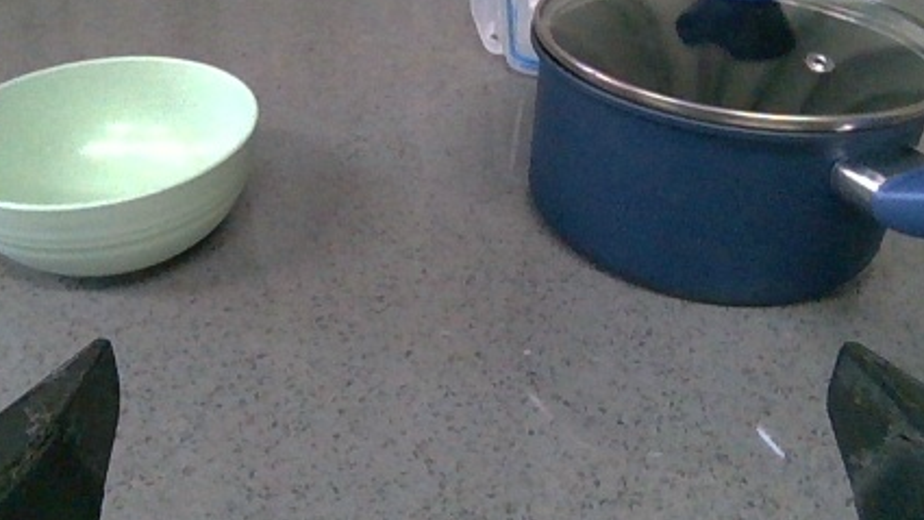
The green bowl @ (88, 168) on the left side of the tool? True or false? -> true
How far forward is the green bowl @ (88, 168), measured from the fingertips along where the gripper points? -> Around 0.290 m to go.
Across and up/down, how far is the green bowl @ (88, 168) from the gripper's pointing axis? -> You'd move 0.155 m left and 0.142 m down.
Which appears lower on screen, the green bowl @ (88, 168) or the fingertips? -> The fingertips are lower in the 2D image.
